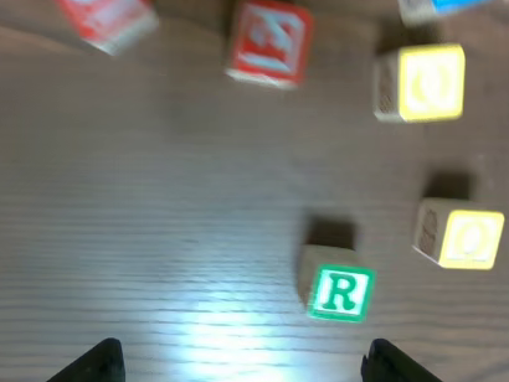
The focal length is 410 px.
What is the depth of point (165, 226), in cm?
21.6
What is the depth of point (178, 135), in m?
0.204
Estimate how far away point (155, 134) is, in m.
0.203
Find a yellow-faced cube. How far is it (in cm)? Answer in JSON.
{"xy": [457, 230], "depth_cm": 20.0}
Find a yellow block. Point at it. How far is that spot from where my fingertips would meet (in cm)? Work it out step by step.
Where the fingertips would meet: pixel (237, 362), depth ≈ 9.5 cm
Yellow block: pixel (432, 63), depth ≈ 17.7 cm
Forward = object depth - fingertip depth = 17.7 - 9.5 = 8.2 cm
Right of the fingertips ≈ 8.6 cm
Down from the fingertips ≈ -10.3 cm
Distance = √(forward² + right² + down²) = √(8.2² + 8.6² + (-10.3)²) = 15.7 cm
